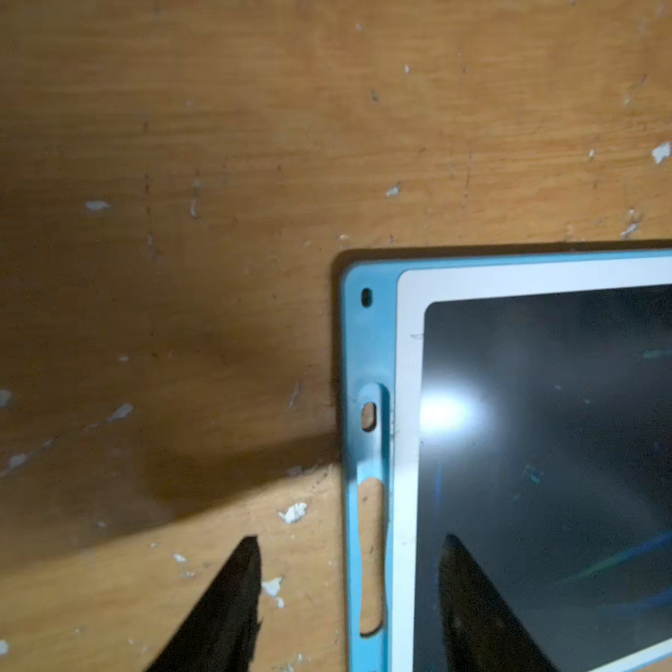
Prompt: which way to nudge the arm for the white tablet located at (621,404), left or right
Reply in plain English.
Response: Relative to the end effector, the white tablet located at (621,404) falls on the right.

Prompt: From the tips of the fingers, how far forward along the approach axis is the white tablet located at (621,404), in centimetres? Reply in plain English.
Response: For the fingertips to be even with the white tablet located at (621,404), the arm must advance 5.3 centimetres.

